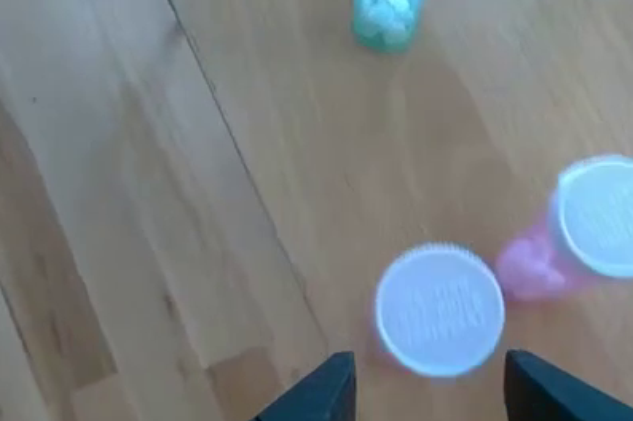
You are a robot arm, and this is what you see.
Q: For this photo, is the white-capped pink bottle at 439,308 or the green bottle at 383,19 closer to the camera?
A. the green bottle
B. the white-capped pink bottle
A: B
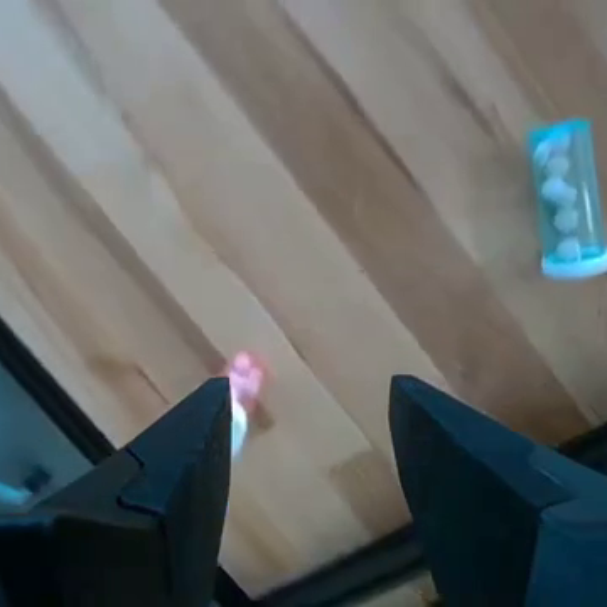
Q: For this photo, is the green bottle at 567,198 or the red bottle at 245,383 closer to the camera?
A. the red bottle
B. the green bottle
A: B
